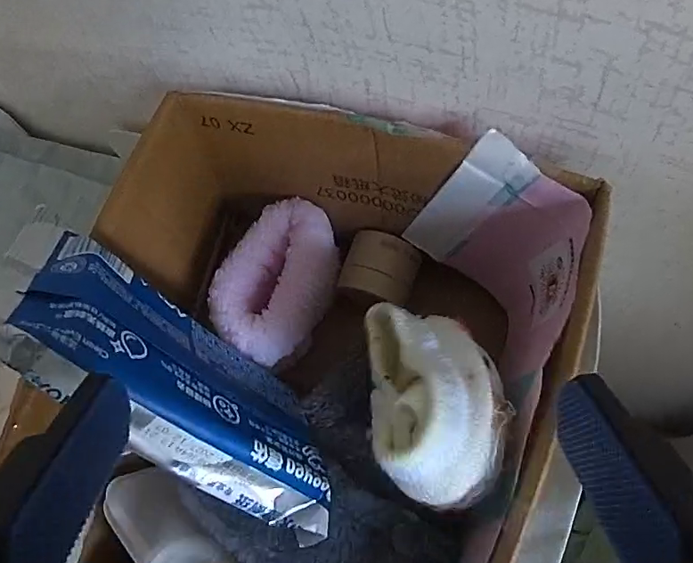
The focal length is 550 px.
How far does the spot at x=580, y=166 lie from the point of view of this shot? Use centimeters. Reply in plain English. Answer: The spot at x=580, y=166 is at a depth of 16.1 centimeters.
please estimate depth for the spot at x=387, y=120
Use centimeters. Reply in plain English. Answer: From the lens, the spot at x=387, y=120 is about 17.5 centimeters away.
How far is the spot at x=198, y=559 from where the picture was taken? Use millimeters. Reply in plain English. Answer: The spot at x=198, y=559 is at a depth of 180 millimeters.
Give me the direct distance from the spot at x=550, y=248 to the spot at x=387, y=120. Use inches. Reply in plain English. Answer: A string stretched from the spot at x=550, y=248 to the spot at x=387, y=120 would measure 2.7 inches.
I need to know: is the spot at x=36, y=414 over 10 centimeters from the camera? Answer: Yes.
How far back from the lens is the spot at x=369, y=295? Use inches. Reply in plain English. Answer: The spot at x=369, y=295 sits 8.4 inches from the camera.
